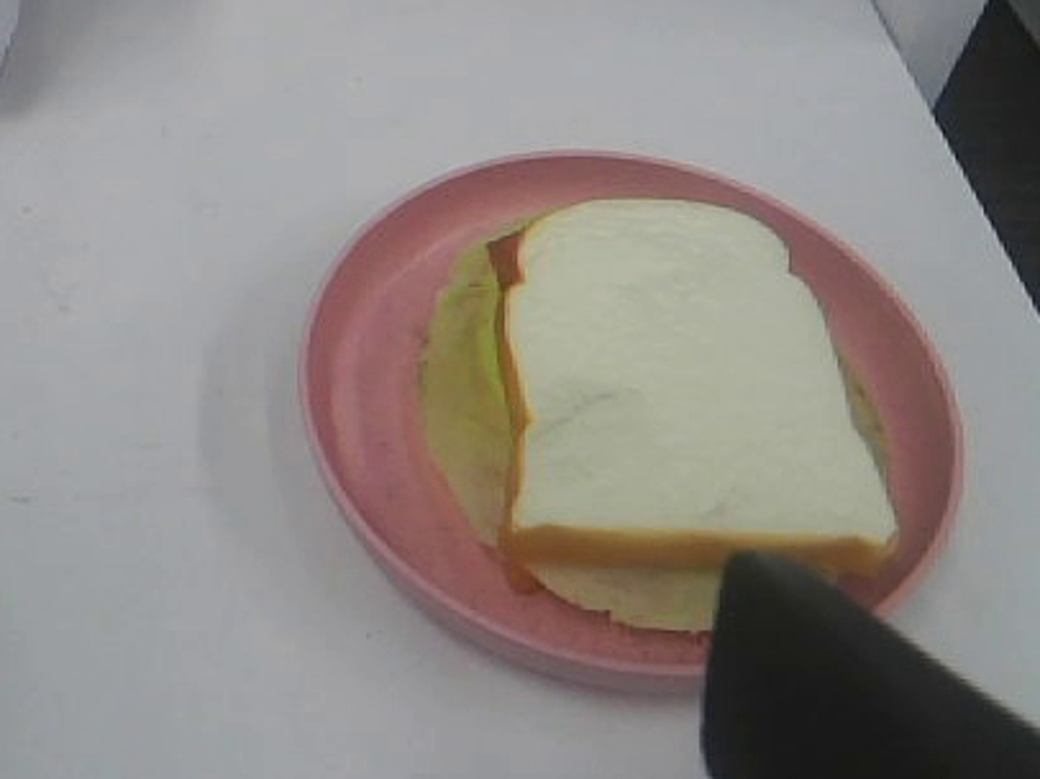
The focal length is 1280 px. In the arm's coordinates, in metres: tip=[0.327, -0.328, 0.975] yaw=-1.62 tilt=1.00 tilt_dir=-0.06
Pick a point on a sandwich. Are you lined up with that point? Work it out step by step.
Sandwich: pixel (680, 377)
Going straight down, the gripper lands: below the image
Error right in the image ≈ 0.112 m
Error up in the image ≈ 0.167 m
Image right, in the arm's axes = (cos(yaw), sin(yaw)) = (cos(-1.62), sin(-1.62)) = (-0.049, -0.999)
Image up, in the arm's axes = (-sin(yaw), cos(yaw)) = (0.999, -0.049)
Move = error right · image right + error up · image up = 0.112 · (-0.049, -0.999) + 0.167 · (0.999, -0.049) = (0.161, -0.120) m
New position = tip + move = (0.327, -0.328) + (0.161, -0.120) = (0.488, -0.448) m
Length of the move = √(0.161² + (-0.120)²) = 0.201 m
Lined up (within 0.02 m)? 0.201 ≥ 0.02, so no
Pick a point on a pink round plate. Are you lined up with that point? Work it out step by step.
Pink round plate: pixel (370, 393)
Going straight down, the gripper lands: below the image
Error right in the image ≈ 0.022 m
Error up in the image ≈ 0.188 m
Image right, in the arm's axes = (cos(yaw), sin(yaw)) = (cos(-1.62), sin(-1.62)) = (-0.049, -0.999)
Image up, in the arm's axes = (-sin(yaw), cos(yaw)) = (0.999, -0.049)
Move = error right · image right + error up · image up = 0.022 · (-0.049, -0.999) + 0.188 · (0.999, -0.049) = (0.187, -0.031) m
New position = tip + move = (0.327, -0.328) + (0.187, -0.031) = (0.514, -0.359) m
Length of the move = √(0.187² + (-0.031)²) = 0.190 m
Lined up (within 0.02 m)? 0.190 ≥ 0.02, so no
